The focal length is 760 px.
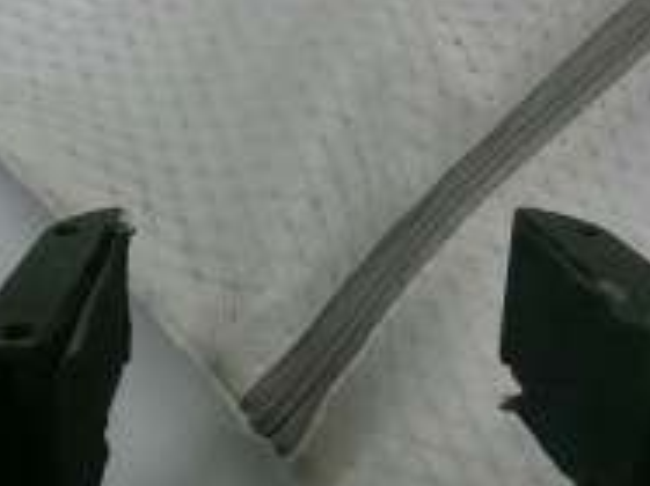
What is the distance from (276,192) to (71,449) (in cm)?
9.3

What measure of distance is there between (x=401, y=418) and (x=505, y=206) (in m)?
0.054

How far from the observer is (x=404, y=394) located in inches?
5.68

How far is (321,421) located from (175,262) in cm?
4.4

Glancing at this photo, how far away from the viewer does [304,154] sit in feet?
0.540

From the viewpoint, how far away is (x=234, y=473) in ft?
0.441

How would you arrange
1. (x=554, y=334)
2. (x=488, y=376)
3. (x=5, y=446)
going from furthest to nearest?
(x=488, y=376) → (x=554, y=334) → (x=5, y=446)

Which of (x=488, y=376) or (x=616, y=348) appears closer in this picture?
(x=616, y=348)

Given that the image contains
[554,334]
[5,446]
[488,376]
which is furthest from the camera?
[488,376]

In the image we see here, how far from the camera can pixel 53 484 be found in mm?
72

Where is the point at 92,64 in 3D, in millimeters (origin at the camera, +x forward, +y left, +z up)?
(177, 57, 44)

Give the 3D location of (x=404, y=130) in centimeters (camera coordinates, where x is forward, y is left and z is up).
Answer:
(17.0, -1.7, 2.5)

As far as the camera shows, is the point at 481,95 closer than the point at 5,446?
No

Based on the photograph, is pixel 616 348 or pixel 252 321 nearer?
pixel 616 348

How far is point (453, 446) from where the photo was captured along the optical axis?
0.139m

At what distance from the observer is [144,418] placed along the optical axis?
5.44 inches

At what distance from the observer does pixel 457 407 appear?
14.3 centimetres

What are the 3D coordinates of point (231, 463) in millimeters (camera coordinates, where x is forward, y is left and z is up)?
(135, 17, -39)

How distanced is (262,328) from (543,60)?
94 mm

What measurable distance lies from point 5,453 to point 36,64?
12.9 cm

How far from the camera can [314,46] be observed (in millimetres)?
178

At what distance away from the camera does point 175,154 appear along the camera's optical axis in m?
0.167

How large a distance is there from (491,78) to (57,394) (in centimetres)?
13.5
